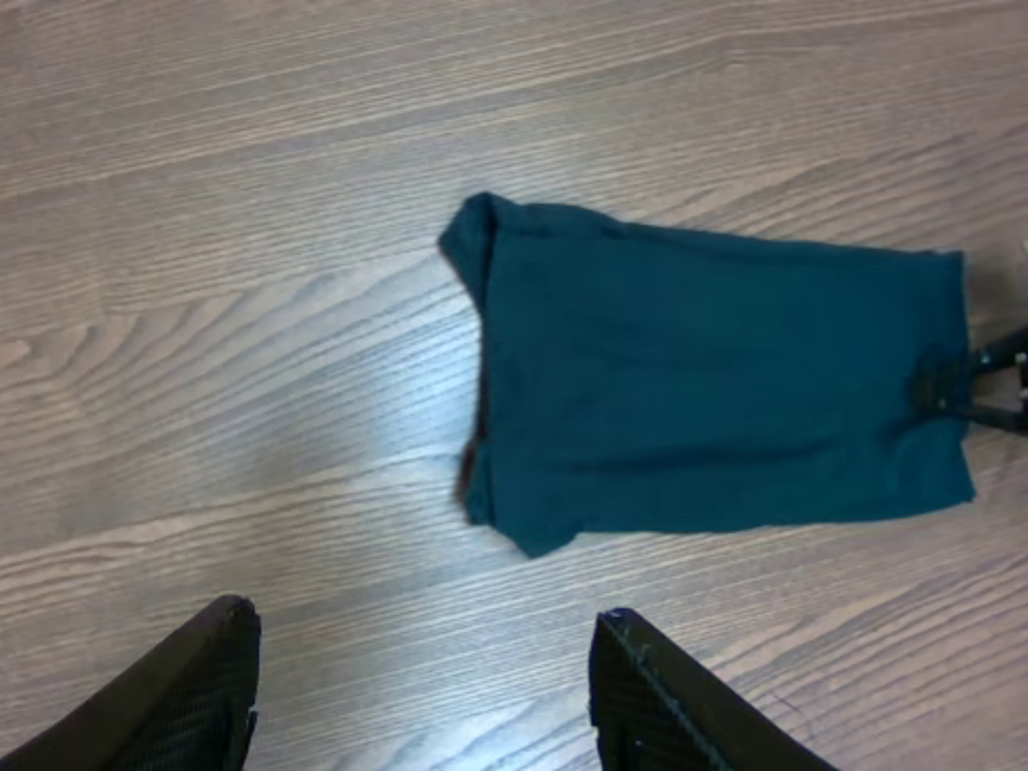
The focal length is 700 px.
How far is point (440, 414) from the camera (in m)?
0.431
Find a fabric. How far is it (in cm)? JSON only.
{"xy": [701, 354], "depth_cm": 44.9}
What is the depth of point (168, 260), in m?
0.427
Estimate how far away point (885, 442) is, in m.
0.454
